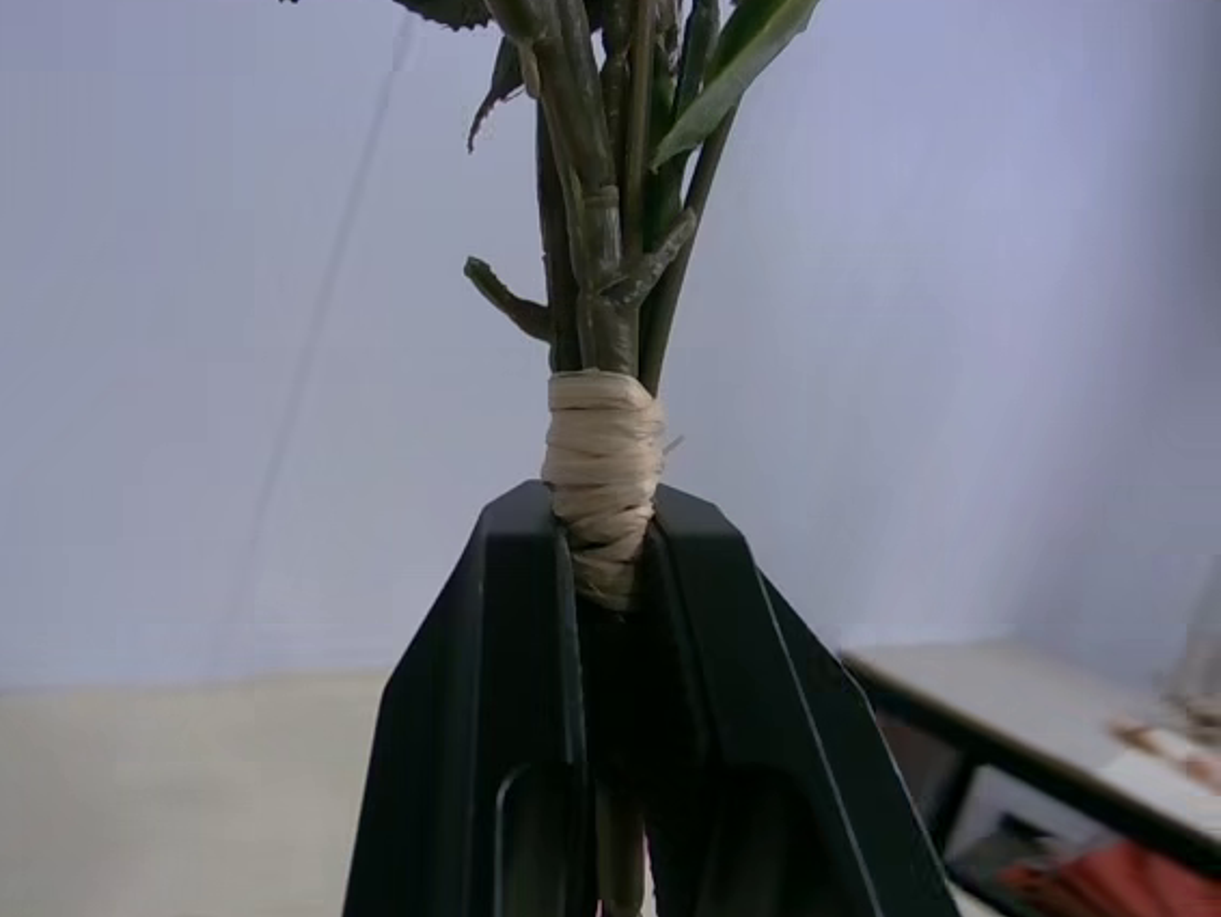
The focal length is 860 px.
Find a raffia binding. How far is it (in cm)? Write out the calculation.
Pixel: (605, 452)
Endpoints: (592, 597), (610, 371)
Size in pixels = √((610 − 592)² + (597 − 371)²) = 227 px
Actual size ≈ 2.1 cm
Depth = focal length × actual size / size in pixels = 860 × 2.1 / 227 = 8.0 cm
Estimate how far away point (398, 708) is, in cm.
6.4
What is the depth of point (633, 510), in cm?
8.0
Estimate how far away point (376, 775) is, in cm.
6.1
